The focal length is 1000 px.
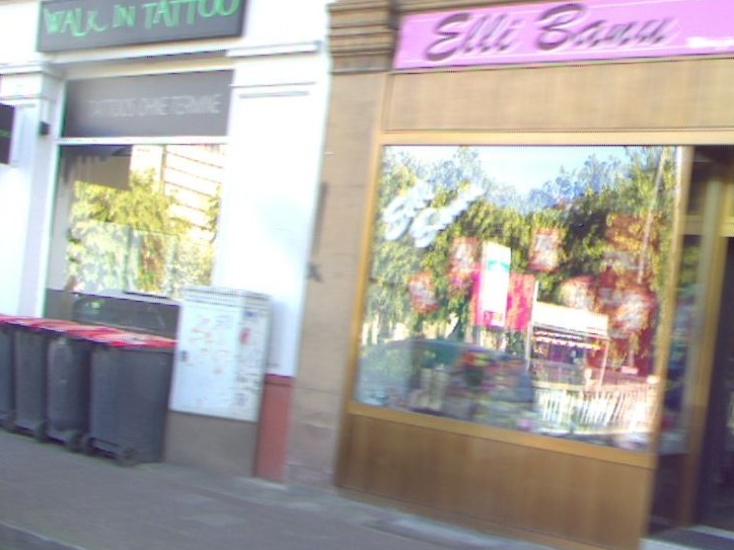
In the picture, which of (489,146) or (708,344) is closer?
(708,344)

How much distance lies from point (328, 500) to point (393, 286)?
1.77 m

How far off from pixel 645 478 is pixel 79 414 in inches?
202

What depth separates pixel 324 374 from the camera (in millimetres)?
8285

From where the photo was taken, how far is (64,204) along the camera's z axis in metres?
11.6

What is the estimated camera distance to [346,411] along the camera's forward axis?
318 inches

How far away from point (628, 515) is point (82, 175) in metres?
7.64

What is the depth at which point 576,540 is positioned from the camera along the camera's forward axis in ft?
21.6

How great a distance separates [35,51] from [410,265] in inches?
207

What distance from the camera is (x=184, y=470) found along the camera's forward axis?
874cm

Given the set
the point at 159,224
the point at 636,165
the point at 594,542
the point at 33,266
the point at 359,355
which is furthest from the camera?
the point at 159,224

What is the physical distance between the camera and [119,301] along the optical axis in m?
11.9

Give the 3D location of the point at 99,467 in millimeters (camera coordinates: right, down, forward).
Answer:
(-2219, 1576, 8782)

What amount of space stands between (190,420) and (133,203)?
5964mm

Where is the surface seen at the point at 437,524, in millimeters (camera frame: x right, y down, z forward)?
(527, 1791, 7370)

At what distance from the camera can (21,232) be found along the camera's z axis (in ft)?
37.2

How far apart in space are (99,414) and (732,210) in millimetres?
5414

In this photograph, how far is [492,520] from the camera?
7.06 metres

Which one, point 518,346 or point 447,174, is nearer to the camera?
point 518,346

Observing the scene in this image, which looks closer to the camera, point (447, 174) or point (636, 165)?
point (636, 165)

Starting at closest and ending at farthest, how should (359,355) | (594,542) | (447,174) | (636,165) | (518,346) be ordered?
(594,542) < (636,165) < (359,355) < (518,346) < (447,174)

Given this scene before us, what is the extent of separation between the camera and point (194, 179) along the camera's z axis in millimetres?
14871

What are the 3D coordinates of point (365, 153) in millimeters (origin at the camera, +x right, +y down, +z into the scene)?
(13, -935, 8290)
